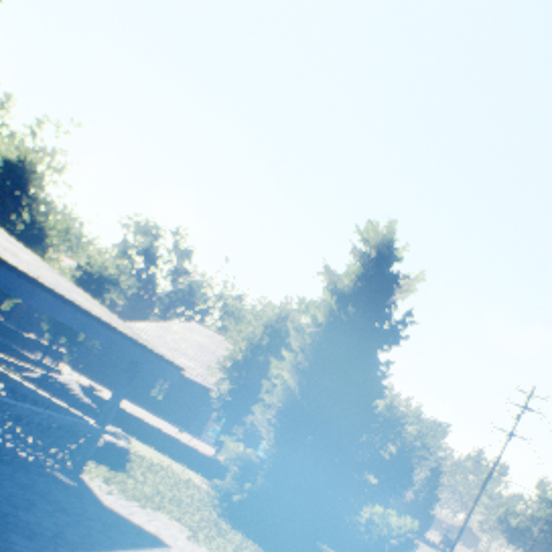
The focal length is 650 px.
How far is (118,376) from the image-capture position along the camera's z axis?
160 feet

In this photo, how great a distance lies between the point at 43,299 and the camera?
984 centimetres

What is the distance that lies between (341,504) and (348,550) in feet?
16.0

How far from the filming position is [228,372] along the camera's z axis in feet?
86.9

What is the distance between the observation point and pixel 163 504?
14.4 meters

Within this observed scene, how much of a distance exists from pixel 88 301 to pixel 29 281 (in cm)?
272

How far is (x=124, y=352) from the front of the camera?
12121mm

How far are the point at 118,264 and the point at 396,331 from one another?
15.3 meters

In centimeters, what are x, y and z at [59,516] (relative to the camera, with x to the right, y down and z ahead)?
(-327, 367, 966)

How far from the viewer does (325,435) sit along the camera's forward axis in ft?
58.7

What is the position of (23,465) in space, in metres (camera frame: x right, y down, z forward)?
(-4.53, 3.48, 11.76)

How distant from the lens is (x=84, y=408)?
53.9 feet

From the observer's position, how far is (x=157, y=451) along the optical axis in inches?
961

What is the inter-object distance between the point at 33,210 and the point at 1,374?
20.4 m

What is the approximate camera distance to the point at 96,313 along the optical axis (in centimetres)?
1108

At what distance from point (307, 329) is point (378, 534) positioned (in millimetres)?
11129

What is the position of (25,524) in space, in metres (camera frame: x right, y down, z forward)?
(-3.33, 3.34, 8.52)
